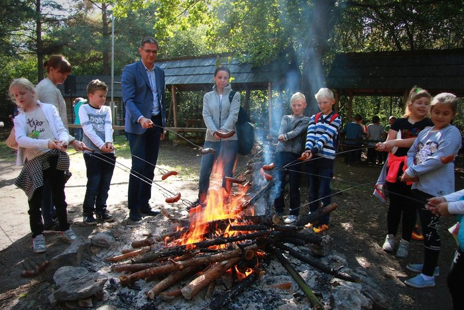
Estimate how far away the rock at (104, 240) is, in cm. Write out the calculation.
Opposite edges: (90, 239), (115, 241)
Actual size ≈ 28.4 cm
Size in the image = √((115 − 90)² + (241 − 239)²) = 25 px
Focal length ≈ 310 px
Depth = focal length × actual size ÷ size in the image = 310 × 28.4 ÷ 25 = 352.2 cm
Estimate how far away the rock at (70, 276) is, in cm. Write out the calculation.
Opposite edges: (53, 281), (86, 269)
Actual size ≈ 31.7 cm
Size in the image = √((86 − 53)² + (281 − 269)²) = 35 px
Depth = focal length × actual size ÷ size in the image = 310 × 31.7 ÷ 35 = 280.8 cm
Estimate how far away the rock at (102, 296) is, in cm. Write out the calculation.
Opposite edges: (94, 295), (109, 295)
Actual size ≈ 12.4 cm
Size in the image = 109 − 94 = 15 px
Depth = focal length × actual size ÷ size in the image = 310 × 12.4 ÷ 15 = 256.3 cm
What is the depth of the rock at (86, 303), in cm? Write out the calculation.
Opposite edges: (78, 303), (92, 303)
Actual size ≈ 11.5 cm
Size in the image = 92 − 78 = 14 px
Depth = focal length × actual size ÷ size in the image = 310 × 11.5 ÷ 14 = 254.6 cm
